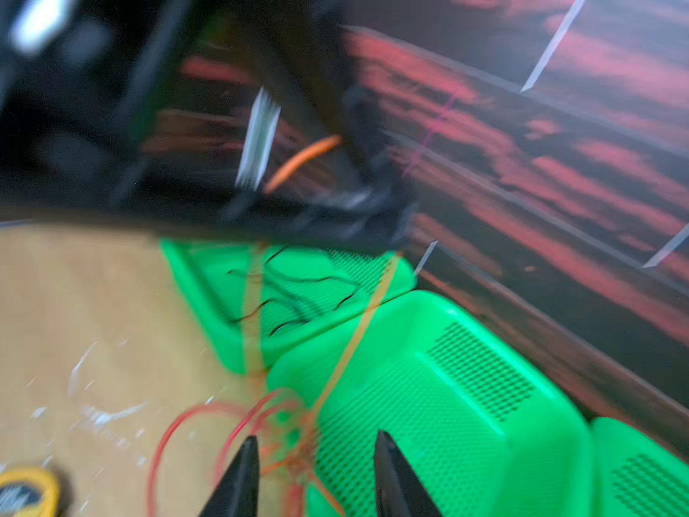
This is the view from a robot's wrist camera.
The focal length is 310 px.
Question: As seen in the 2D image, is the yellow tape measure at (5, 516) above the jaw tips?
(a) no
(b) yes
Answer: (a) no

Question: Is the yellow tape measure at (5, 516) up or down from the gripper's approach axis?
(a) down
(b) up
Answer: (a) down

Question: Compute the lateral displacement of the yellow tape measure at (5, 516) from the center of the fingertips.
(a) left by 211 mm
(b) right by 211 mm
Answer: (a) left by 211 mm

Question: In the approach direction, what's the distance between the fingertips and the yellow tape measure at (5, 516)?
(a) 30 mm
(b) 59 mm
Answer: (b) 59 mm

